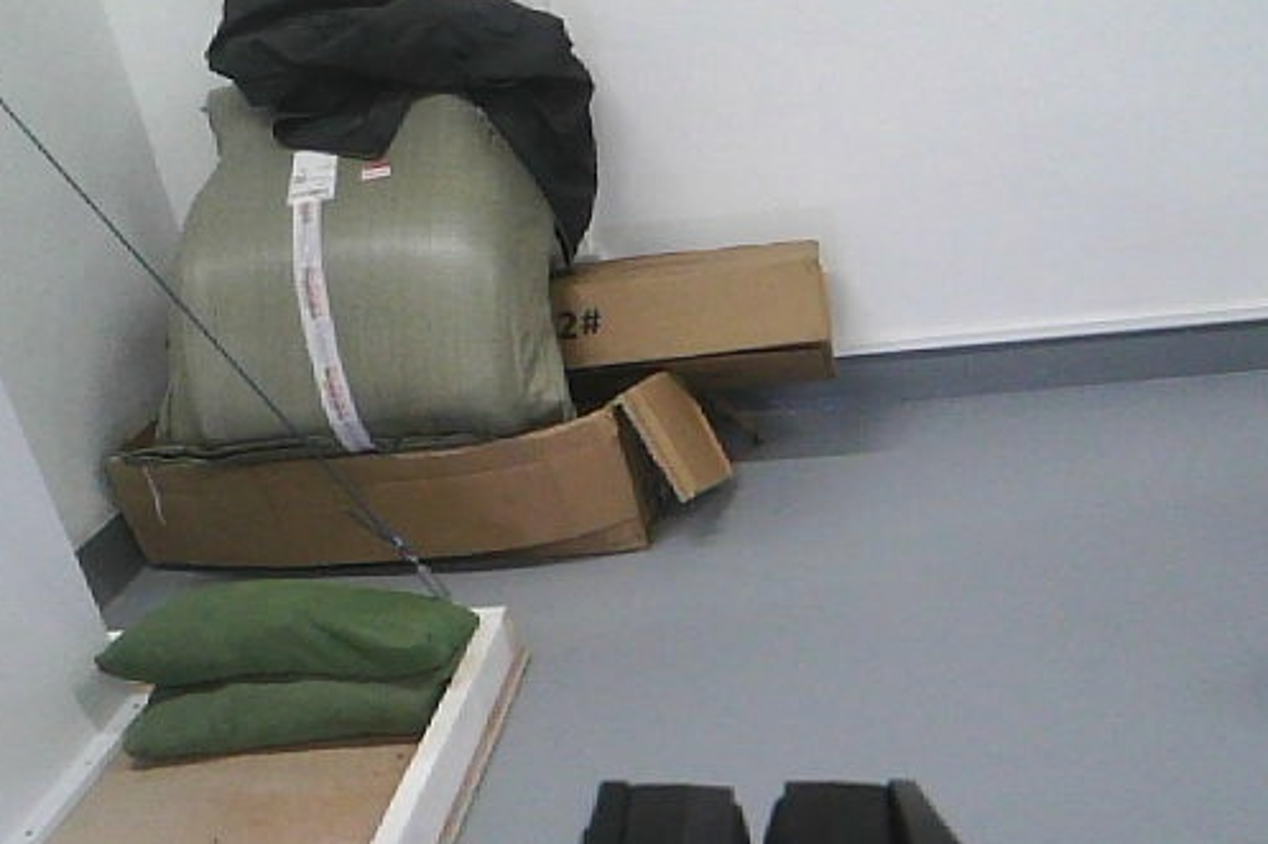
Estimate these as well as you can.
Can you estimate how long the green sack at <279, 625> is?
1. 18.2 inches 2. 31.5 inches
1

